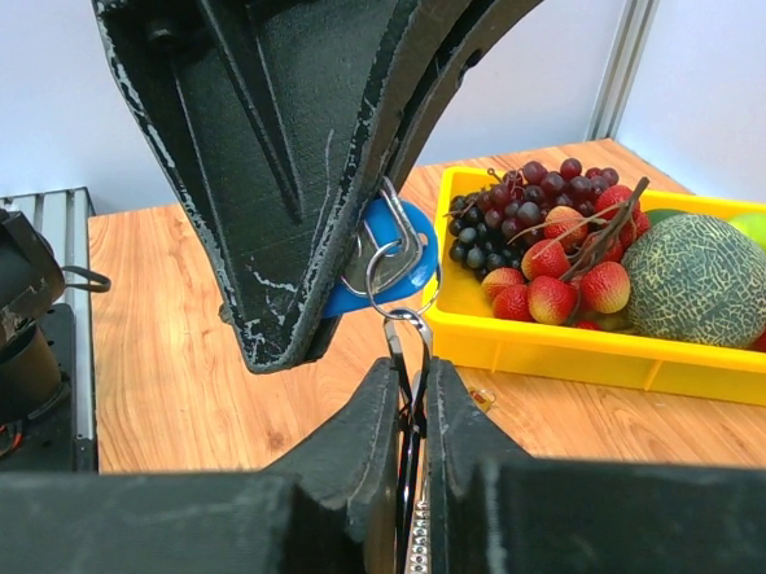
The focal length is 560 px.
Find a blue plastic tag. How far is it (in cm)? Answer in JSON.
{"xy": [342, 303], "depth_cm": 12.4}
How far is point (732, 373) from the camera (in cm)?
42.5
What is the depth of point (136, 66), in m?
0.110
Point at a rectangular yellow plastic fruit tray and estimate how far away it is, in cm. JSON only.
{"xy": [484, 342], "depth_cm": 43.3}
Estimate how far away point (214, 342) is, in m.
0.465
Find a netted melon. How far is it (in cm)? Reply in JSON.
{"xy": [705, 288], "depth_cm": 40.5}
